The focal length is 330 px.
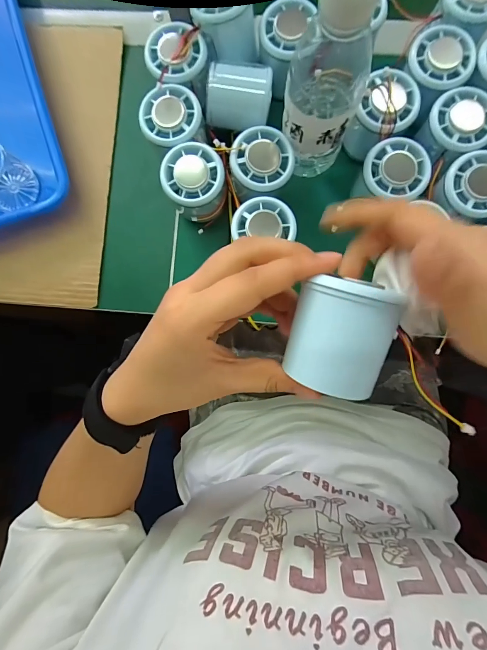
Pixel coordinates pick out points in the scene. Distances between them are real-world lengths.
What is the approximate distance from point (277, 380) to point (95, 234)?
276 millimetres

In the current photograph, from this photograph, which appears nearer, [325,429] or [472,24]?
[472,24]

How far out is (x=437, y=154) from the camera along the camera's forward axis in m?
0.301

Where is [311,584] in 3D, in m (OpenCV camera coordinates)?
(0.046, 0.175, 0.219)

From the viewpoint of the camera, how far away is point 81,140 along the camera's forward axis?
36.0cm

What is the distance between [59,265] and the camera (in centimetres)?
34.5

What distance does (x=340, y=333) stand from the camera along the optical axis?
156 millimetres

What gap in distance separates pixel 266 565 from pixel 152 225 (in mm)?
356

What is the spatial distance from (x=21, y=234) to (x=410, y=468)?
1.657ft

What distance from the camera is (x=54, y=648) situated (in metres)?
0.196

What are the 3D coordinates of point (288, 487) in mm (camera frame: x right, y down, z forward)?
(44, 161, 321)

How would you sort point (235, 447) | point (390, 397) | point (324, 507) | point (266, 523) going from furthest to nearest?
1. point (390, 397)
2. point (235, 447)
3. point (324, 507)
4. point (266, 523)

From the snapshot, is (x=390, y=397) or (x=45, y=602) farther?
(x=390, y=397)

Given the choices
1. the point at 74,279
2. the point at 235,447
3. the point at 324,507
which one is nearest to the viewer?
the point at 324,507

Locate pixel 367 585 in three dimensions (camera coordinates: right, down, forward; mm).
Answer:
(83, 173, 216)

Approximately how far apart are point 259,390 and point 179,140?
24.6 cm

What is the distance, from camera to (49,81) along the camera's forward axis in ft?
1.199

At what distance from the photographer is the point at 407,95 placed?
29.2 centimetres

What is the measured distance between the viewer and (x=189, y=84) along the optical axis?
31.1cm

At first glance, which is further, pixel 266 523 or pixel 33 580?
pixel 266 523

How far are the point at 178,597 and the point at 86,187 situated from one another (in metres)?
0.380

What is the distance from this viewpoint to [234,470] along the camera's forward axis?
0.406 metres

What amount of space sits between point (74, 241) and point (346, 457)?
384 mm
